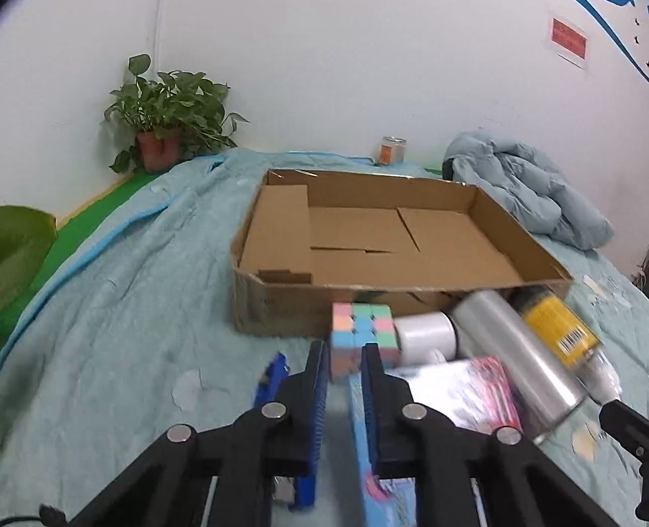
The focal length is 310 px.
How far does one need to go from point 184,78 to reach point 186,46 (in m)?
0.20

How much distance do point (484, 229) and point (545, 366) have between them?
16.02 inches

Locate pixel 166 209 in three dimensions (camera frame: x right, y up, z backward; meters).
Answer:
(-0.286, 0.098, -0.501)

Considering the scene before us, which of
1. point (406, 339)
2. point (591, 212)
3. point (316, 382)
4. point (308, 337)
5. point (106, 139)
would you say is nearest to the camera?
point (316, 382)

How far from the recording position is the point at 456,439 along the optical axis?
0.06 m

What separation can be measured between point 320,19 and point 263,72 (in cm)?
25.9

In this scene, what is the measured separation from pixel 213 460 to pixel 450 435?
0.198ft

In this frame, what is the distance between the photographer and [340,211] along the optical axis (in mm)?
590

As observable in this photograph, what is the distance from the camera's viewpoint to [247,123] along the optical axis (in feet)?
3.12

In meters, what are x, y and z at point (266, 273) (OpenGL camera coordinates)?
(-0.059, -0.010, -0.312)

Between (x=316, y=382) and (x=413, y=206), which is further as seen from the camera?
(x=413, y=206)

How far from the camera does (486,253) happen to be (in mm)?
489

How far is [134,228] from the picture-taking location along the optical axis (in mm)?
459

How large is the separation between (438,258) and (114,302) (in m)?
0.47

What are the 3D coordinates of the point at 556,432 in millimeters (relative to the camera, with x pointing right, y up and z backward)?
(231, -172, -210)

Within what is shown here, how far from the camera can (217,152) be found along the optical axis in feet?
2.83

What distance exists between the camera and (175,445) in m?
0.06

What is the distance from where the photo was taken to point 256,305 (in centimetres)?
30.2

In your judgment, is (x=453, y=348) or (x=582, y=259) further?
(x=582, y=259)

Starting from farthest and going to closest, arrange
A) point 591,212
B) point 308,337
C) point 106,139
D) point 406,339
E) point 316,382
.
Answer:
1. point 106,139
2. point 591,212
3. point 308,337
4. point 406,339
5. point 316,382

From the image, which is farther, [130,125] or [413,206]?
[130,125]

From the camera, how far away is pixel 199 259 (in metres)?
0.42

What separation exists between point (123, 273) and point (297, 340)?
25.3 cm
